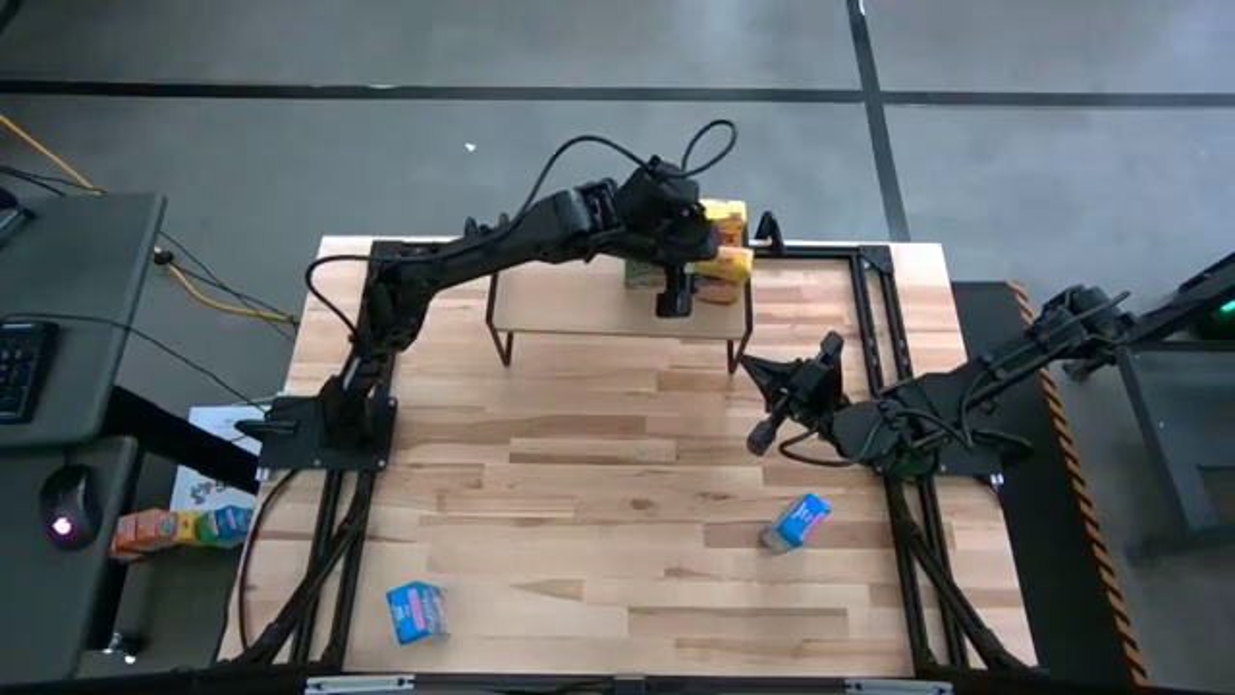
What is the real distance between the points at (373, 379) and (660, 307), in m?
0.41
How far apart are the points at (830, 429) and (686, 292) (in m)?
0.24
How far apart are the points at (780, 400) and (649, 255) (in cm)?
24.5
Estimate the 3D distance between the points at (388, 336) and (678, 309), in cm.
35.4
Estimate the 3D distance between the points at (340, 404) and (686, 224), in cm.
55.0
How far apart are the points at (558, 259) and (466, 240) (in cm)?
10.7
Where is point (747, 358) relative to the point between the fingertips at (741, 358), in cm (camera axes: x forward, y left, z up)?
-0.9, -0.6, 0.0
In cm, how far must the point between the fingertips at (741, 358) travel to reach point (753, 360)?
1.8
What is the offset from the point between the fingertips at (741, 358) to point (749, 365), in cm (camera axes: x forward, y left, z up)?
-1.5, -0.7, -1.0
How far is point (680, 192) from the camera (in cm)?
69.2
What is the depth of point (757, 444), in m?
0.74
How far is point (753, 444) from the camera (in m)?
0.74
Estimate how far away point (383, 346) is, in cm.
73.9
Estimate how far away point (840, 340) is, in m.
0.77
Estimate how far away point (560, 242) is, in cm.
68.6
